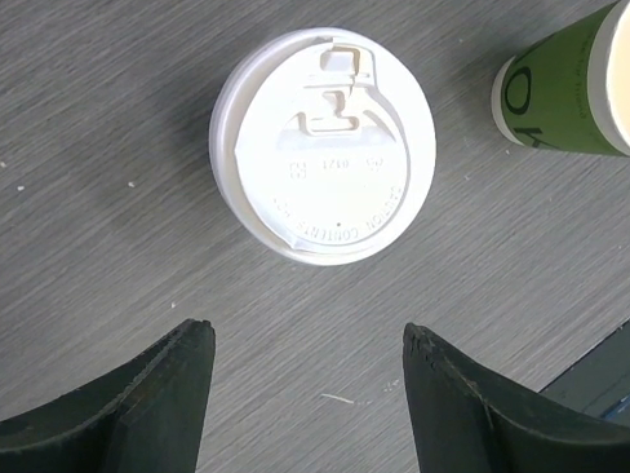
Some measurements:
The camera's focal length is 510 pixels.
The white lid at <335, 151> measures 3 in across.
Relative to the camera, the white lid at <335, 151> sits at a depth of 8 in.
